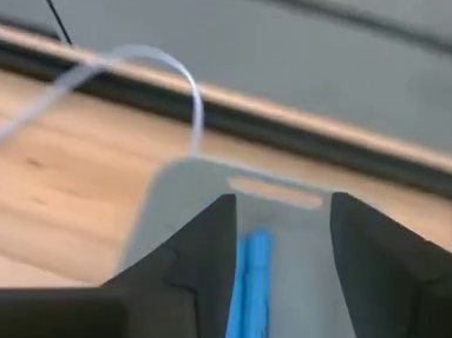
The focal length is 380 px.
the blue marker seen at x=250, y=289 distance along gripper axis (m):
0.100
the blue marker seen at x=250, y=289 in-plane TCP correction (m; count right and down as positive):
(-0.010, +0.117)
